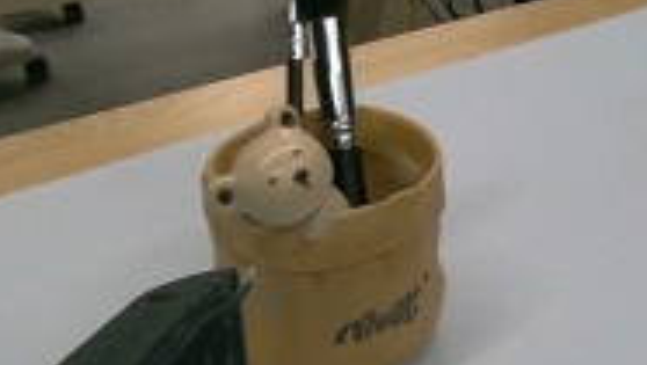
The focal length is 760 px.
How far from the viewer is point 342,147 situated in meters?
0.272

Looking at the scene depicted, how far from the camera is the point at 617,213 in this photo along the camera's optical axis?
345mm

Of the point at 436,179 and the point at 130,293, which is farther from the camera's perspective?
the point at 130,293

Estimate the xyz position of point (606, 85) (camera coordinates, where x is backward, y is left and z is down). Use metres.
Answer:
(-0.460, -0.178, -0.062)

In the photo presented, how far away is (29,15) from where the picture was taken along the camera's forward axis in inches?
86.27

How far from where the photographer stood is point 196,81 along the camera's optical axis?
1.875 metres

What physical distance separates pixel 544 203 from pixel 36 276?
0.738 ft

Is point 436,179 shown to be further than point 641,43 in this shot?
No

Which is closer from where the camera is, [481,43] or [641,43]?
[641,43]

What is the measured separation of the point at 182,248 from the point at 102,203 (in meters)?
0.056

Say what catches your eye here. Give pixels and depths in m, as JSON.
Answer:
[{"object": "brush", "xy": [325, 39], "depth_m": 0.277}, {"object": "cup", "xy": [328, 272], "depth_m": 0.233}]

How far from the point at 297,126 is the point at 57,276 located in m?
0.162

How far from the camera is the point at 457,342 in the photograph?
0.929 feet

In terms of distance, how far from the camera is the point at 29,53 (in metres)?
1.839

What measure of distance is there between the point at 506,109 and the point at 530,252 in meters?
0.135

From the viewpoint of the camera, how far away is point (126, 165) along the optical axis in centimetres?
40.4

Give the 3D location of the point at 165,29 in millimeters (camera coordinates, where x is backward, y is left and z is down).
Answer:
(-2140, 395, -392)

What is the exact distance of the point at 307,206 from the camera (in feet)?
0.702
